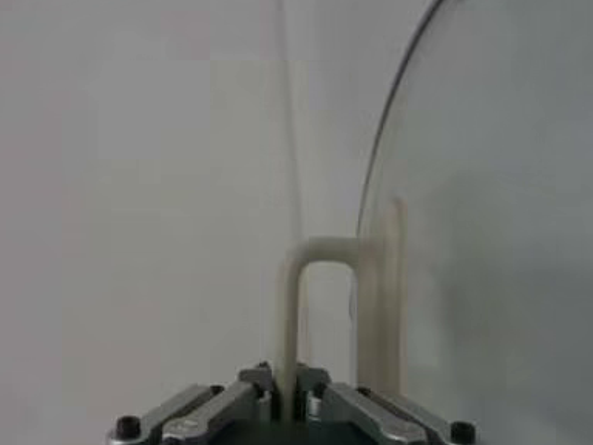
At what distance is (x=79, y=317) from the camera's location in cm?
52.5

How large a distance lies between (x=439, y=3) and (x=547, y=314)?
5.51 inches

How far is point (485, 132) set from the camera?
0.209 meters

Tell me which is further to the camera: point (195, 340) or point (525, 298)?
point (195, 340)

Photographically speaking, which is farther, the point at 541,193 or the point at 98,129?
the point at 98,129

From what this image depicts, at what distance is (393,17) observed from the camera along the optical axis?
11.07 inches

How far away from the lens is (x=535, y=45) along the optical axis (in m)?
0.176

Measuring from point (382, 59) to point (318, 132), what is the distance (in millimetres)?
160

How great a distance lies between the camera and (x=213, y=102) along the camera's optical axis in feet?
1.813

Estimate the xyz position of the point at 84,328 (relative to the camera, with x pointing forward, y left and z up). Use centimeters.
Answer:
(52.6, 22.8, -11.3)

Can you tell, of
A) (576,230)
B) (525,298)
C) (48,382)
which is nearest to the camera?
(576,230)

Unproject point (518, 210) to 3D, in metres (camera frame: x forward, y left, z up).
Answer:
(0.193, -0.081, 0.004)

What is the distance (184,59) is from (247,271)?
239 millimetres

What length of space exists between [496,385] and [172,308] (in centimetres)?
38.8

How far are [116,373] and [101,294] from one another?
0.284ft

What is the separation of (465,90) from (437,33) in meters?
0.035

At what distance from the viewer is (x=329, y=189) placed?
443 millimetres

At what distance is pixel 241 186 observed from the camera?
0.553 meters

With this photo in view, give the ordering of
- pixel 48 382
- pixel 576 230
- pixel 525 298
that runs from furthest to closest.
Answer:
1. pixel 48 382
2. pixel 525 298
3. pixel 576 230

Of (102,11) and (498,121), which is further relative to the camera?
(102,11)

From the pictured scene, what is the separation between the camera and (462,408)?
0.249 metres

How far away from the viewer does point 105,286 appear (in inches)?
20.87

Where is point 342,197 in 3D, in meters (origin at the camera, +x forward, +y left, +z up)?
(0.409, -0.035, 0.020)
